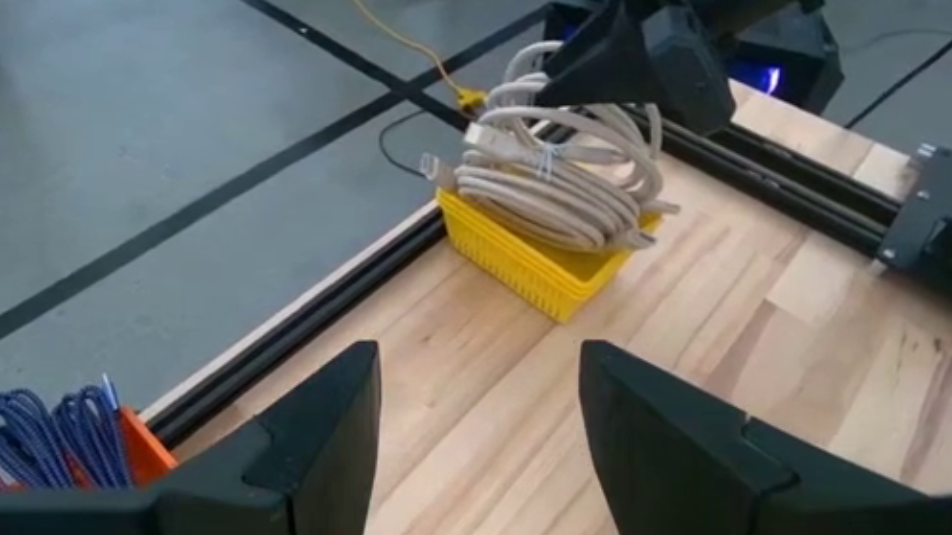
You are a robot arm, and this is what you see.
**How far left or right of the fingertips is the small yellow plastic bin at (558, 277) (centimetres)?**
Probably 8.6 centimetres right.

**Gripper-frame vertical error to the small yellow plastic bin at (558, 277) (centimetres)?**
Go 11.3 centimetres down.

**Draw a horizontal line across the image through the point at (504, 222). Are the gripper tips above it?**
No.

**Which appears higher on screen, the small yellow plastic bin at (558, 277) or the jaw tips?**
In the picture, the small yellow plastic bin at (558, 277) appears higher than the jaw tips.

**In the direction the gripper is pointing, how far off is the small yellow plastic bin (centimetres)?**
Estimated 34.1 centimetres.

